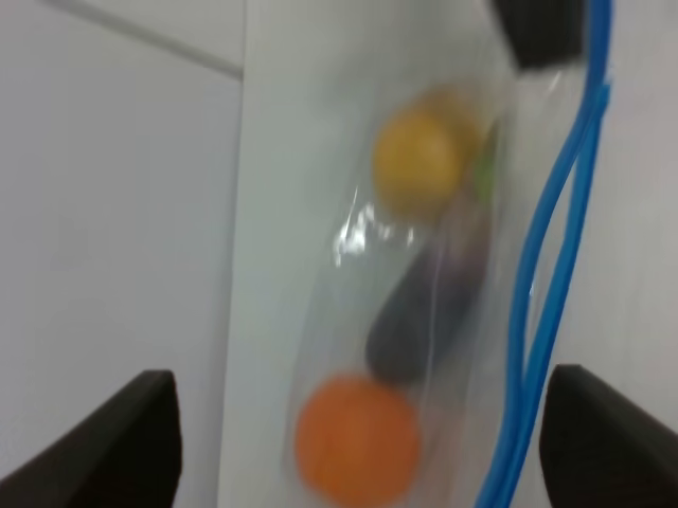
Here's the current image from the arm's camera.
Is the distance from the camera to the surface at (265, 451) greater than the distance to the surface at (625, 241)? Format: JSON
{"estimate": true}
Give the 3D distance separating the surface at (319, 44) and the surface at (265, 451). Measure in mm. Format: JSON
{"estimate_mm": 343}
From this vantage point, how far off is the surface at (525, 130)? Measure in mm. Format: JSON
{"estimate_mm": 369}
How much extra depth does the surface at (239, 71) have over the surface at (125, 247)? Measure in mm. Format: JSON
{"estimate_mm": 88}
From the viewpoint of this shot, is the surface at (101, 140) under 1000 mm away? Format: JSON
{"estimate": true}
